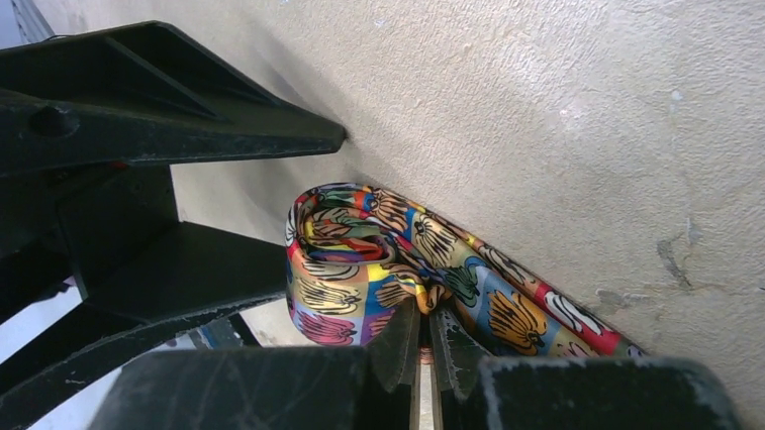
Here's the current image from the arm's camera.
How far is the long multicoloured floral fabric necktie seen at (377, 252) in front of your fingers, counting only the direction they point? (in cm)
0.6 cm.

To grab the long multicoloured floral fabric necktie seen at (377, 252), do I steer left or right?
Left.

